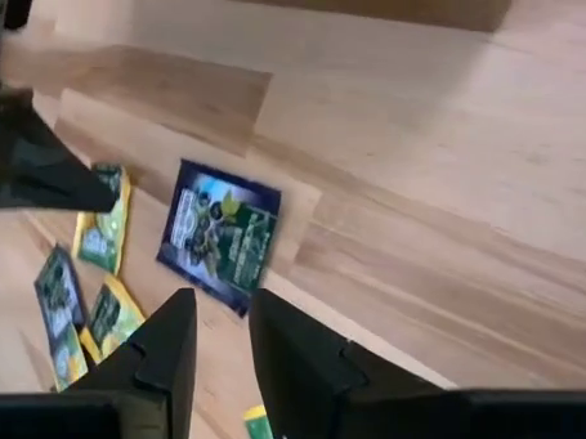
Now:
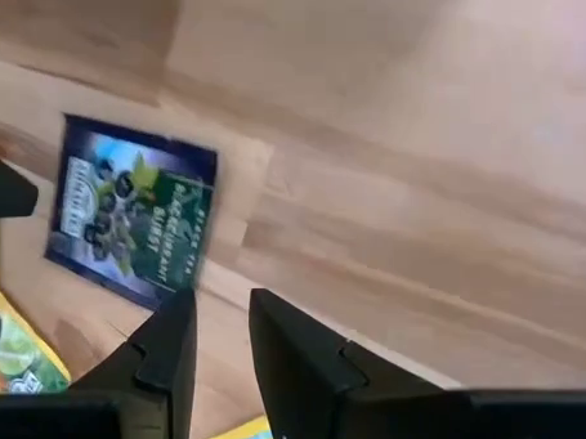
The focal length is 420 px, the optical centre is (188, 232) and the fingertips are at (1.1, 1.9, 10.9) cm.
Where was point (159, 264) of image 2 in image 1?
[235, 270]
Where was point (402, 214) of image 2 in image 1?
[411, 246]
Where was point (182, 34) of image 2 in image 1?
[265, 106]
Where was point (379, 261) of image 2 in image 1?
[392, 280]
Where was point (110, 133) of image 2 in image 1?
[210, 173]
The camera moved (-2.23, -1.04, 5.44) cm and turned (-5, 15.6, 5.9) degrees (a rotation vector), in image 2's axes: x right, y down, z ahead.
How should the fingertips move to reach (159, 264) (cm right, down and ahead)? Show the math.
In image 1: (235, 270)
Lens distortion: small
With the camera's turn undone = (235, 270) rotated by (5, -15.6, -5.9) degrees = (122, 234)
Disparity in x = 122 - 159 = -37 px
Pixels from centre = 122 - 188 = -66 px
Depth = (focal length · move right - pixels from centre · move ahead) / disparity = (420 · (-2.23) - (-66) · 5.44) / (-37) = (-936.6 - (-359.04)) / (-37) = -577.56 / (-37) = 15.6 cm
Right of the camera = (x - centre x) · depth / focal length = (159 - 188) · 15.6 / 420 = -1.1 cm
Down from the camera = (y - centre y) · depth / focal length = (264 - 232) · 15.6 / 420 = 1.2 cm
From the fingertips = (right, down, depth) - fingertips = (-1.1, 1.2, 15.6) - (1.1, 1.9, 10.9) = (-2.2, -0.7, 4.7) cm
Between the fingers? no
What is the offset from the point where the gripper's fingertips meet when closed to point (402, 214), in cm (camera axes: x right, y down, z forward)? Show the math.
In image 1: (411, 246)
Lens distortion: small
With the camera's turn undone = (411, 246) rotated by (5, -15.6, -5.9) degrees = (279, 194)
Disparity in x = 279 - 402 = -123 px
Pixels from centre = 279 - 188 = 91 px
Depth = (focal length · move right - pixels from centre · move ahead) / disparity = (420 · (-2.23) - 91 · 5.44) / (-123) = (-936.6 - 495.04) / (-123) = -1431.64 / (-123) = 11.6 cm
Right of the camera = (x - centre x) · depth / focal length = (402 - 188) · 11.6 / 420 = 5.9 cm
Down from the camera = (y - centre y) · depth / focal length = (214 - 232) · 11.6 / 420 = -0.5 cm
From the fingertips = (right, down, depth) - fingertips = (5.9, -0.5, 11.6) - (1.1, 1.9, 10.9) = (4.8, -2.4, 0.7) cm
Between the fingers? no
